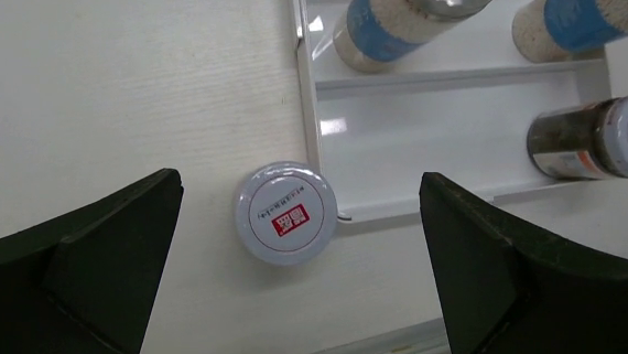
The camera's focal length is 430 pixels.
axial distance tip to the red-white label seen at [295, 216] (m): 0.040
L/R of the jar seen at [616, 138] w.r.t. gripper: right
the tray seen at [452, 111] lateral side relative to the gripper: right
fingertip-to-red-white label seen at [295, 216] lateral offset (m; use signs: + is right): -0.005
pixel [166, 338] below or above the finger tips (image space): below
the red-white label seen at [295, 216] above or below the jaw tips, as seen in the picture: below
